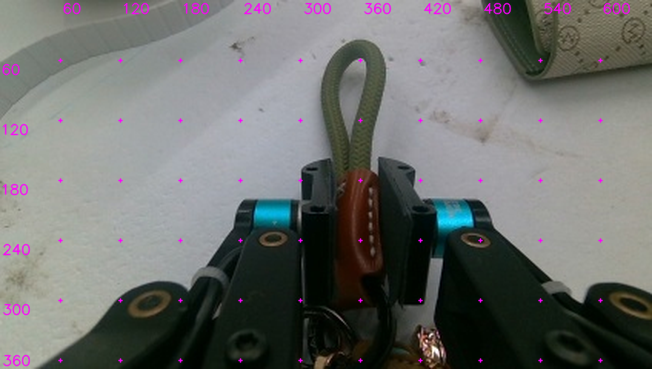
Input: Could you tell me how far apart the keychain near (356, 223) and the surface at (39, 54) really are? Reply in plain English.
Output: Estimated: 17.4cm.
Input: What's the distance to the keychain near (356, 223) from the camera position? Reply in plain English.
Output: About 8.8cm from the camera.
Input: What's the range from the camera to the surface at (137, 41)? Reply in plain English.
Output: About 16.9cm from the camera.
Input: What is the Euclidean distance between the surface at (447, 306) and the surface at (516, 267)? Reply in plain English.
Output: Somewhere around 1.8cm.
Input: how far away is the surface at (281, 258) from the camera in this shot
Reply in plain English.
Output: Approximately 6.5cm.
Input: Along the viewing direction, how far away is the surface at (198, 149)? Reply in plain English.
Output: Its depth is about 13.6cm.
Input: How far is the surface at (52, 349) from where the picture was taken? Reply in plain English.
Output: Approximately 10.2cm.
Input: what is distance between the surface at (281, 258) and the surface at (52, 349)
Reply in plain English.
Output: Looks like 9.1cm.
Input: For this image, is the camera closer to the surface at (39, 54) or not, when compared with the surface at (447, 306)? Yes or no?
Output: no
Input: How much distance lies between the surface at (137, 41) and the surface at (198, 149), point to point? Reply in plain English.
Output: The distance is about 8.0cm.
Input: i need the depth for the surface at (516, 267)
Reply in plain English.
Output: Its depth is about 6.2cm.
